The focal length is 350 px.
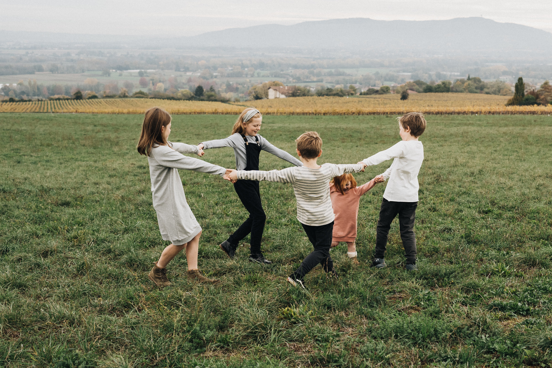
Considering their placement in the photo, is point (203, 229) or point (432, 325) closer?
point (432, 325)

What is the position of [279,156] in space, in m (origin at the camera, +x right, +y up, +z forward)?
(0.05, 0.41, 5.07)

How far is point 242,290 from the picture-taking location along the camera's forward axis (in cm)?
409

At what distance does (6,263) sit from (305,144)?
14.8 ft

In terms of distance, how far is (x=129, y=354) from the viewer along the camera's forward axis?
9.90 ft

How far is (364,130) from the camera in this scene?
26.1m

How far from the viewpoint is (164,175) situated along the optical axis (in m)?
3.99

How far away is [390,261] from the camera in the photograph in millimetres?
4867

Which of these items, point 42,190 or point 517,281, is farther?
point 42,190

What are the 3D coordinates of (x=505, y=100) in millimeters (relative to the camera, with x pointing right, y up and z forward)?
(44117, 16070, 66250)

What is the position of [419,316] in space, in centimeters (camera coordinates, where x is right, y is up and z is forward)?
(145, -133, 348)

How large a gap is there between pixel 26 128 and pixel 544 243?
99.3 ft

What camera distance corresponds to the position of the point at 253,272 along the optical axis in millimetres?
4590

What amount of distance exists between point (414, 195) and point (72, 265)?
189 inches

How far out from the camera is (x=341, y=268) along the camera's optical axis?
4723 mm

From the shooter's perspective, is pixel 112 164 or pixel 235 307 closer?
pixel 235 307

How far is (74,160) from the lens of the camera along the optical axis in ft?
46.7

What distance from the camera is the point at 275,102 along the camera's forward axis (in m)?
71.8

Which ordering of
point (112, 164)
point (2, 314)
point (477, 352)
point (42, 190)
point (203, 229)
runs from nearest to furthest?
point (477, 352)
point (2, 314)
point (203, 229)
point (42, 190)
point (112, 164)

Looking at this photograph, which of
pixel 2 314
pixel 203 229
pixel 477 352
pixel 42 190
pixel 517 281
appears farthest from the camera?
pixel 42 190

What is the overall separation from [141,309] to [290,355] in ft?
5.81

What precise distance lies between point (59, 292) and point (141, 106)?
73.2 metres

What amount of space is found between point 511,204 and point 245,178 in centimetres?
641
